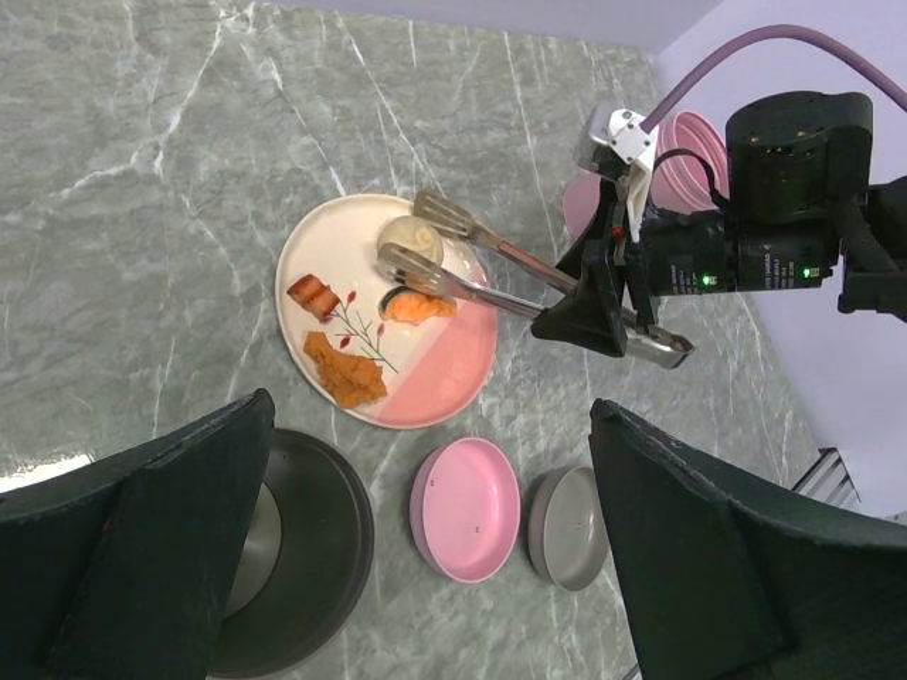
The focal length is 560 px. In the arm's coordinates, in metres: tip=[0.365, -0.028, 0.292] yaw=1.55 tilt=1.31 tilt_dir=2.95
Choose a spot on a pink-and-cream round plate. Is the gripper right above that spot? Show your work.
Pink-and-cream round plate: pixel (435, 361)
Where the gripper would land: (221, 497)
Error right in the image ≈ 0.158 m
Error up in the image ≈ 0.126 m
Image right, in the arm's axes = (cos(yaw), sin(yaw)) = (cos(1.55), sin(1.55)) = (0.021, 1.000)
Image up, in the arm's axes = (-sin(yaw), cos(yaw)) = (-1.000, 0.021)
Move = error right × image right + error up × image up = 0.158 × (0.021, 1.000) + 0.126 × (-1.000, 0.021) = (-0.123, 0.161) m
New position = tip + move = (0.365, -0.028) + (-0.123, 0.161) = (0.242, 0.133) m
Length of the move = √((-0.123)² + 0.161²) = 0.203 m
Lined up (within 0.02 m)? 0.203 ≥ 0.02, so no
